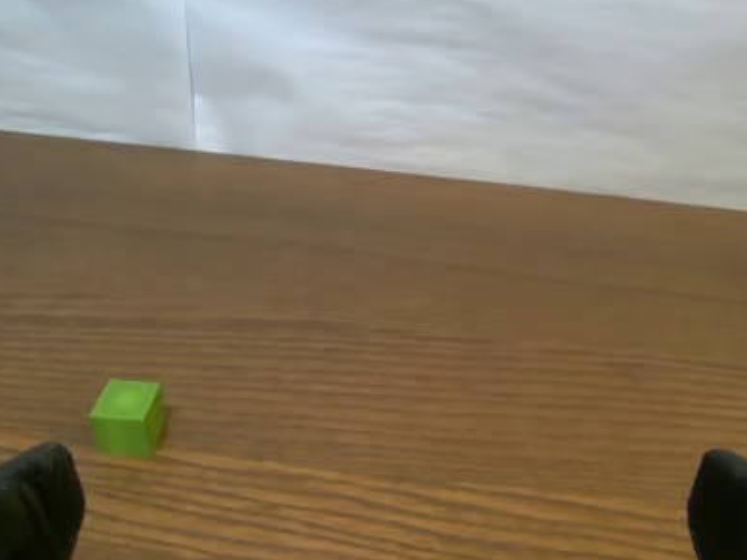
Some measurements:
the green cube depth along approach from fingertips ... 16 centimeters
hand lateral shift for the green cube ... Left: 13 centimeters
